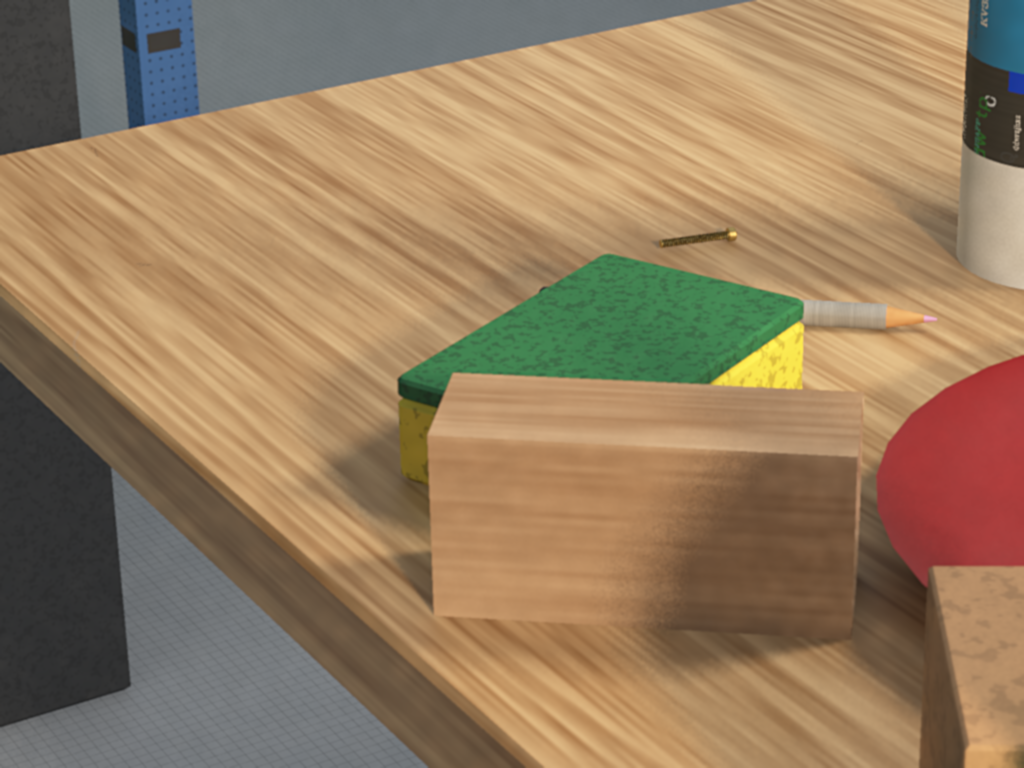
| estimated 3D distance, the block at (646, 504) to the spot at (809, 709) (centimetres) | 6.4 |
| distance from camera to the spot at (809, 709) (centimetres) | 65.8 |
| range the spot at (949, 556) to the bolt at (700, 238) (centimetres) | 24.8 |
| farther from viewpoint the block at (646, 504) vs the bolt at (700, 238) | bolt |
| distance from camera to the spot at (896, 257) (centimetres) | 90.8 |
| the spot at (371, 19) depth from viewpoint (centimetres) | 335.2 |
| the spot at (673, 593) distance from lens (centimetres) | 68.9 |
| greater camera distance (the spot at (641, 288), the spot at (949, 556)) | spot at (641, 288) |
